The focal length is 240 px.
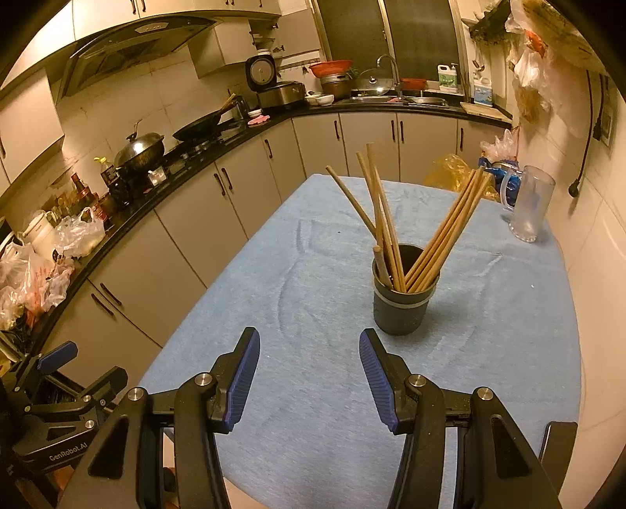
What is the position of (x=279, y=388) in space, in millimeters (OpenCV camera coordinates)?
(-38, 155, 287)

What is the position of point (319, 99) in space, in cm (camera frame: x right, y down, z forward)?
(7.6, -112.2, 128.3)

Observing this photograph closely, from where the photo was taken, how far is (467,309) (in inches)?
11.98

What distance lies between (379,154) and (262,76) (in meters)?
1.035

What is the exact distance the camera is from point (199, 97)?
123.3cm

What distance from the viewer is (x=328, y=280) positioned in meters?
0.399

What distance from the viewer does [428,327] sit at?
0.995 ft

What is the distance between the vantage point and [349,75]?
1.310 metres

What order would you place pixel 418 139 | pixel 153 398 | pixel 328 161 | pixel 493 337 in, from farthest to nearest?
pixel 328 161 → pixel 418 139 → pixel 493 337 → pixel 153 398

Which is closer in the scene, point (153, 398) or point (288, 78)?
point (153, 398)

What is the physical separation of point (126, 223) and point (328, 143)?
1315 millimetres

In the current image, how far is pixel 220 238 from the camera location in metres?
1.167

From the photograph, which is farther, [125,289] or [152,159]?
[152,159]

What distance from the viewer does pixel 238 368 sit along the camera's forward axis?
0.088 meters

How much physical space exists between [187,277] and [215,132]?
85.2 cm

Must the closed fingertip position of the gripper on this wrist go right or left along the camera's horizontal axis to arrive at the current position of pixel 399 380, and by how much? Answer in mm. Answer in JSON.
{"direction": "right", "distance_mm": 33}

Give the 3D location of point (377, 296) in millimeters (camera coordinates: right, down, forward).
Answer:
(85, 32, 286)

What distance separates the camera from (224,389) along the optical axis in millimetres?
75

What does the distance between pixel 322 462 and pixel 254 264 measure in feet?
1.183

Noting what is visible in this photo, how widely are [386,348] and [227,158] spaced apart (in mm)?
1139

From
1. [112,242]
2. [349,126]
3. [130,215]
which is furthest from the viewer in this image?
[349,126]

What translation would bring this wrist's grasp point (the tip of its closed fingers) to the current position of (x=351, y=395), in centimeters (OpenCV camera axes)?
(5.3, 11.7, 13.5)

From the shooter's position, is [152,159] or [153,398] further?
[152,159]

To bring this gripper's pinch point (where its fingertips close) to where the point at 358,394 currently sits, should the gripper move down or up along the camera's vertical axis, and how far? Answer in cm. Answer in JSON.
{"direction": "down", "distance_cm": 11.7}

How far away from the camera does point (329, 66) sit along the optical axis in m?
1.259

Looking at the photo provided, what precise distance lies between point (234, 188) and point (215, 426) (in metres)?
1.256

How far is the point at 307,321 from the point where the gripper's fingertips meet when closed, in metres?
0.226
